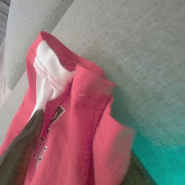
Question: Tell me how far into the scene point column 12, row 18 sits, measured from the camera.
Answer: It's roughly 55 centimeters from the lens.

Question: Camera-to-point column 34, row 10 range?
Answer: It's roughly 38 centimeters from the lens.

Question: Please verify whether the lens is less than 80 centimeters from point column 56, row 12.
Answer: Yes

